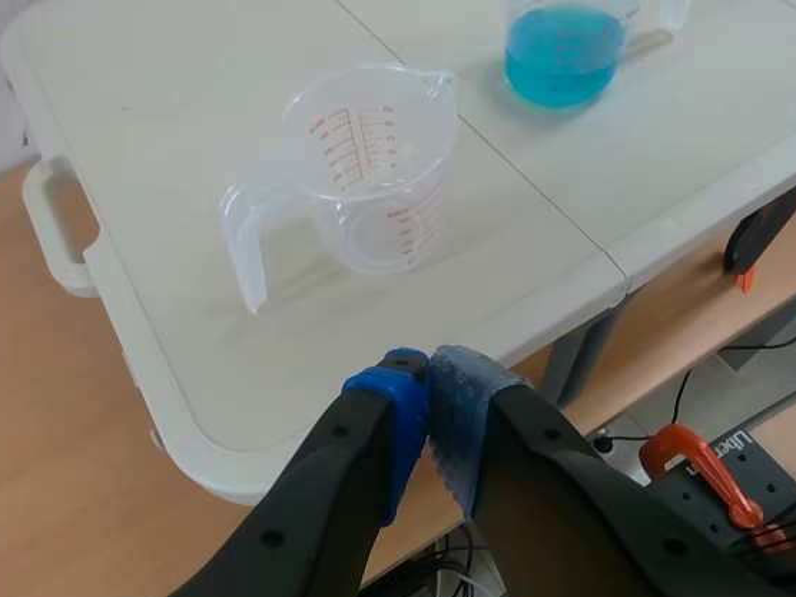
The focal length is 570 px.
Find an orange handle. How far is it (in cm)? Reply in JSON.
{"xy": [675, 440], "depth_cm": 47.2}
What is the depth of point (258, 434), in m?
0.30
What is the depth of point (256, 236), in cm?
29.8
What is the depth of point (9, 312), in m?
0.64
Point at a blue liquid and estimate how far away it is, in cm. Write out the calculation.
Location: (563, 53)
Edges: (506, 55), (620, 55)
Size in pixels = 620 - 506 = 114 px
Actual size ≈ 7.3 cm
Distance = focal length × actual size / size in pixels = 570 × 7.3 / 114 = 36.5 cm
